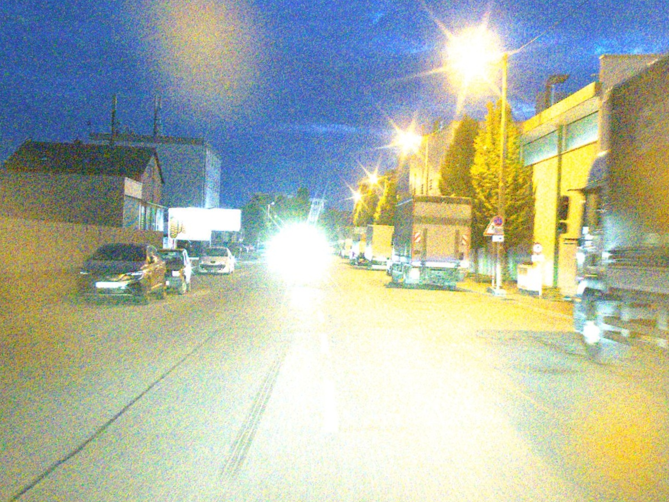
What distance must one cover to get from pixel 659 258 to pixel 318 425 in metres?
4.94

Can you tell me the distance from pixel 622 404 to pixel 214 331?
30.8 feet

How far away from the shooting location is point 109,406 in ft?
30.1

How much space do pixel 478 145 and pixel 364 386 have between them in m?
35.5

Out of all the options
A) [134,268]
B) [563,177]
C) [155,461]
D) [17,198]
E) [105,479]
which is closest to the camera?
[105,479]

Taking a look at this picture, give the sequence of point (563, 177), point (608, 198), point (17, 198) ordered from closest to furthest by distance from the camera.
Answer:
1. point (608, 198)
2. point (563, 177)
3. point (17, 198)

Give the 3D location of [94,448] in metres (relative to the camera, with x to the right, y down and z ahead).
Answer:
(-1.87, 1.47, 7.23)

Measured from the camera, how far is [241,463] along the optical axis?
673 cm

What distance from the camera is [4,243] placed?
32.3 meters

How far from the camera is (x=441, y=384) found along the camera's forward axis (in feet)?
34.7

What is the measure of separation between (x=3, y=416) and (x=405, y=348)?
7148mm

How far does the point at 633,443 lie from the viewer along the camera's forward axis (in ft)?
24.6

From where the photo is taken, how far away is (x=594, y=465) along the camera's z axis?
6658mm

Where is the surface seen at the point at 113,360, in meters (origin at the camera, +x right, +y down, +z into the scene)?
(-3.02, 1.43, 12.62)

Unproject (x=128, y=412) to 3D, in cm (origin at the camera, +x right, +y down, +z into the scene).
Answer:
(-194, 146, 870)

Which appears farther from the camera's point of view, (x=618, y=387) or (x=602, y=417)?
(x=618, y=387)

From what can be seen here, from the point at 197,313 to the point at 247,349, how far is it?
7.00m

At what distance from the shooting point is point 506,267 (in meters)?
44.6

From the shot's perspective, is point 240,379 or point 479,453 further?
point 240,379

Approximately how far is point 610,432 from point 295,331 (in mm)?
9729

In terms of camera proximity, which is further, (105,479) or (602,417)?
(602,417)

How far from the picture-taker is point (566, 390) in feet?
33.2

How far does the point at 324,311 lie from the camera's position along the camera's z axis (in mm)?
22445
